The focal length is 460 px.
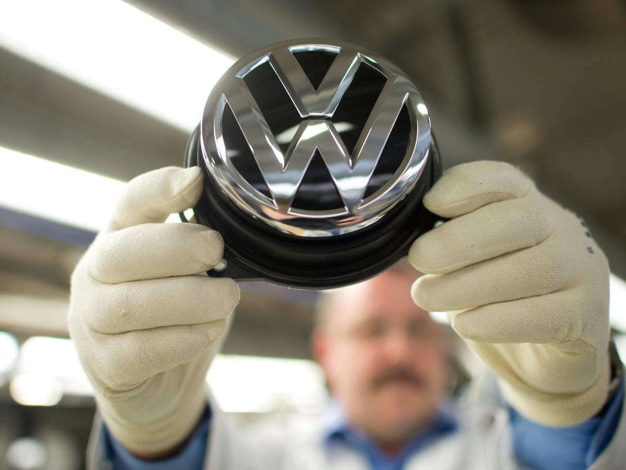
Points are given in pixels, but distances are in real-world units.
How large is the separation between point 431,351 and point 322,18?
1.33 meters

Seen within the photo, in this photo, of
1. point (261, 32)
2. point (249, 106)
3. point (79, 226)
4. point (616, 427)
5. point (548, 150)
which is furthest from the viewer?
point (548, 150)

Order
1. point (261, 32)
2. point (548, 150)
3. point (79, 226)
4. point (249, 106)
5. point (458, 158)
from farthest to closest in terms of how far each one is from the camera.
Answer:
point (548, 150), point (458, 158), point (79, 226), point (261, 32), point (249, 106)

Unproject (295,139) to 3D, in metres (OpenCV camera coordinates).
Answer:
(-0.02, -0.10, 0.48)

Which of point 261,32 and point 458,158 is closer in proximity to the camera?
point 261,32

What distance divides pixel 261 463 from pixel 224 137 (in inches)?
40.3

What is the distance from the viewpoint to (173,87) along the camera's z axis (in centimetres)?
106

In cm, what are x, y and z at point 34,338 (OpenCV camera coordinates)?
(-210, 78, 344)

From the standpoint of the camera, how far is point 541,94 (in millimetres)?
2623

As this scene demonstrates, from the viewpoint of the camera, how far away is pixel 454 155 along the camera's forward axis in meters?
1.84

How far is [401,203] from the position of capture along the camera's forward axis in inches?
20.6

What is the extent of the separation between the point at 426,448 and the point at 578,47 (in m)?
2.04

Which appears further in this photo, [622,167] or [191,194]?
[622,167]

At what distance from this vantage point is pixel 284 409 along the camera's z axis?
5411mm

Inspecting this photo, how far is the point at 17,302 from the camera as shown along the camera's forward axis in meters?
3.26

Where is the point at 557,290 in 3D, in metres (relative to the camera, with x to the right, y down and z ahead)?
(0.31, 0.07, 0.59)

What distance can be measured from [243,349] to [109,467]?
3463 millimetres

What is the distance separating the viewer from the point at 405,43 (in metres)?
2.42

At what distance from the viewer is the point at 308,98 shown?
0.49 metres

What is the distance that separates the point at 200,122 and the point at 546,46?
2362 millimetres

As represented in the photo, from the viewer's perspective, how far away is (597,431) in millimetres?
787

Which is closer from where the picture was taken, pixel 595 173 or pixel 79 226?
pixel 79 226

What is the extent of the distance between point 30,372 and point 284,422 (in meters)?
2.11
